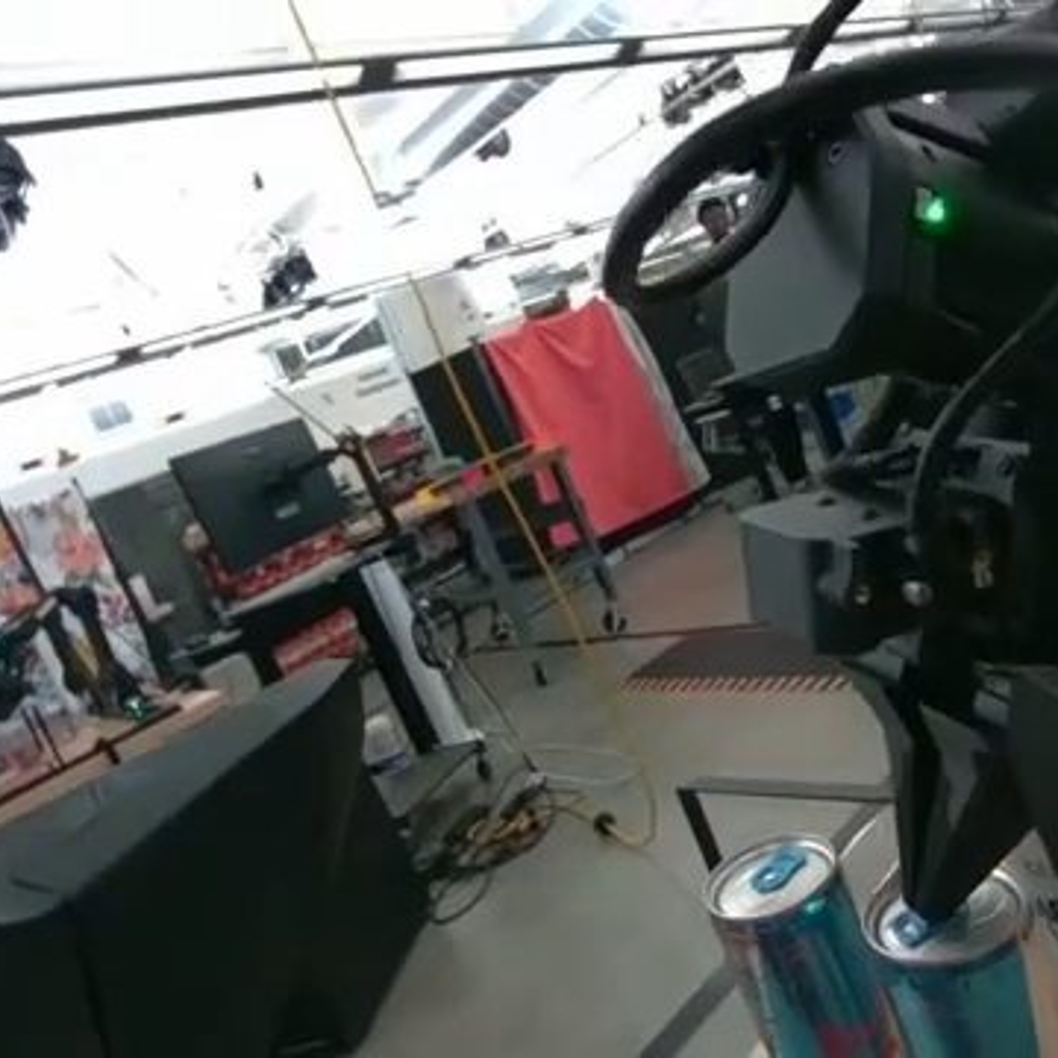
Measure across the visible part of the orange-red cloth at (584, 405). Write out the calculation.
True size ≈ 129.4 cm
Endpoints: (545, 318), (636, 522)
Size in pixels = √((636 - 545)² + (522 - 318)²) = 223 px
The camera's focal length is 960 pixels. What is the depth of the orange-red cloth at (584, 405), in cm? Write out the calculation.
Distance from the camera = focal length · true size / size in pixels = 960 · 129.4 / 223 = 557.1 cm
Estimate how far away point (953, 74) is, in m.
0.19
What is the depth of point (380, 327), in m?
5.32
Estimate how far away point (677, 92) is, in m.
5.38
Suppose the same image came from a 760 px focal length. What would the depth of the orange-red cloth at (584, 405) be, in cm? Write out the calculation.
Distance from the camera = focal length · true size / size in pixels = 760 · 129.4 / 223 = 441.0 cm
